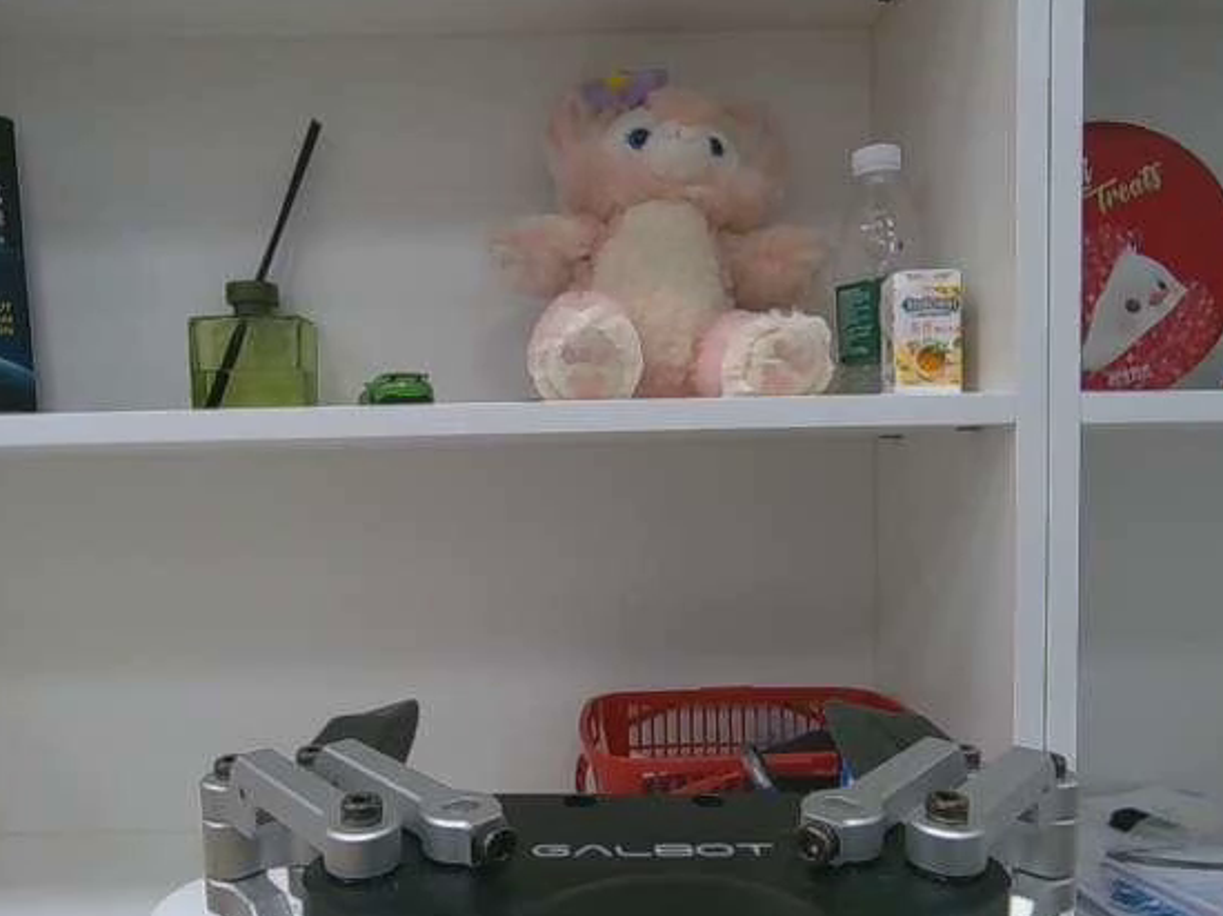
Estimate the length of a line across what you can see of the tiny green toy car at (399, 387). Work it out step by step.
True size ≈ 3.9 cm
Endpoints: (365, 387), (430, 387)
Apparent size = 430 - 365 = 65 px
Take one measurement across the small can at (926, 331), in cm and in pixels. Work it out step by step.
True size ≈ 4.6 cm
Endpoints: (883, 331), (961, 331)
Apparent size = 961 - 883 = 78 px
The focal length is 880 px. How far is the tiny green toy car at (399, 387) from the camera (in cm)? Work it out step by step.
Distance = focal length × true size / apparent size = 880 × 3.9 / 65 = 52.8 cm
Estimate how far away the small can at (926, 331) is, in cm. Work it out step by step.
Distance = focal length × true size / apparent size = 880 × 4.6 / 78 = 51.9 cm
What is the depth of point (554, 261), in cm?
61.8
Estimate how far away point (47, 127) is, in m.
0.712
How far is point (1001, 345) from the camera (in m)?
0.514
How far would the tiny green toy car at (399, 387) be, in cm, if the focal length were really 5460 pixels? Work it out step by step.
Distance = focal length × true size / apparent size = 5460 × 3.9 / 65 = 327.6 cm
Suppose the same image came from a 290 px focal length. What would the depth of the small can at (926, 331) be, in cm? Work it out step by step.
Distance = focal length × true size / apparent size = 290 × 4.6 / 78 = 17.1 cm
